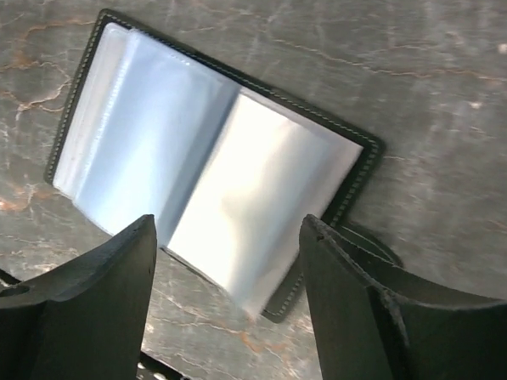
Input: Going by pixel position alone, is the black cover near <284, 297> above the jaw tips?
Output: no
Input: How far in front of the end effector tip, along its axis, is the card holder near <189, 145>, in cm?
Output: 4.8
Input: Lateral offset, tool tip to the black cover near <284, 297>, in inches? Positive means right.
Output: +1.1
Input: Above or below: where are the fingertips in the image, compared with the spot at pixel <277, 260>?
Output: above
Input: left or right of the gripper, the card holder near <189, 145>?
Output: left
